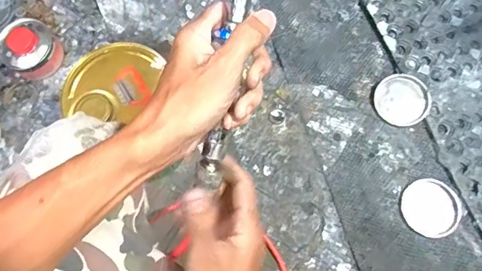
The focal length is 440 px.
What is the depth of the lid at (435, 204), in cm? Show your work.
Edges: (399, 207), (463, 207)
True size ≈ 11.0 cm
Size in pixels = 463 - 399 = 64 px
Distance = focal length × true size / size in pixels = 440 × 11.0 / 64 = 75.6 cm
